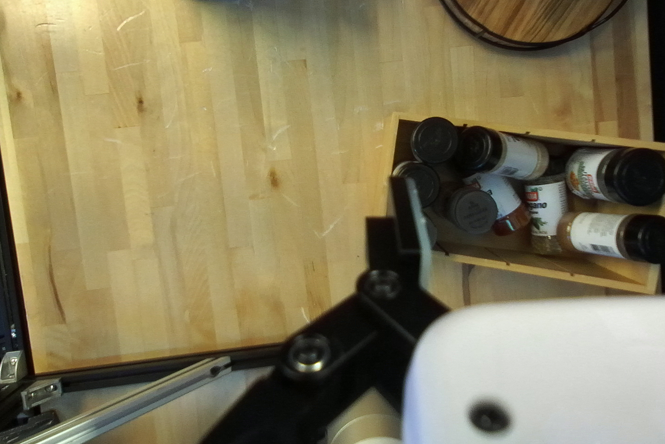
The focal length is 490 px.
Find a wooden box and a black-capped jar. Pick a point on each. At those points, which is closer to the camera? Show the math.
Wooden box: at (493, 251), depth ~ 55.5 cm
Black-capped jar: at (614, 174), depth ~ 45.5 cm
Compare the depths: 45.5 < 55.5
Closer: black-capped jar
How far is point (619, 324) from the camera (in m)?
0.086
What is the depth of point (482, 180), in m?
0.512
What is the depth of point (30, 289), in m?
0.568
